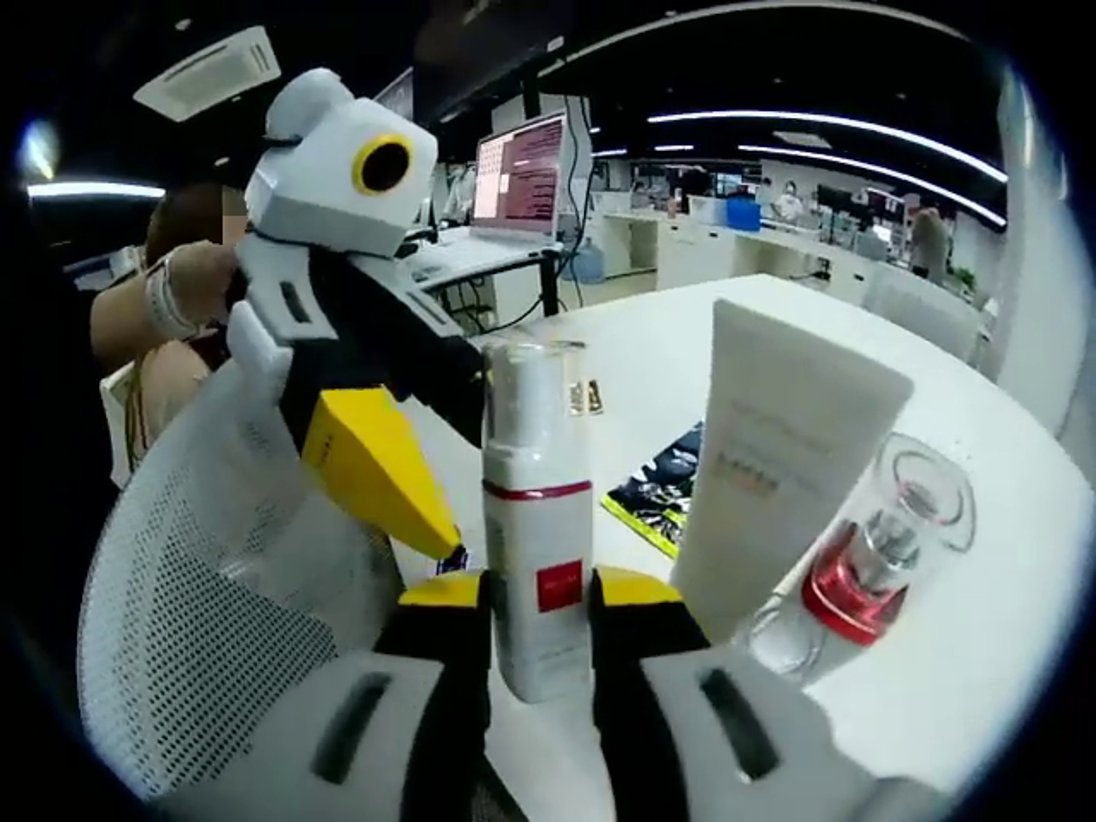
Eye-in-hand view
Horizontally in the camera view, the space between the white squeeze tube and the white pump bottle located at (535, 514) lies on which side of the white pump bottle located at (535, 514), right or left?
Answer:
right
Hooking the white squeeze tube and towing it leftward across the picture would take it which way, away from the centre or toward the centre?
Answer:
toward the centre
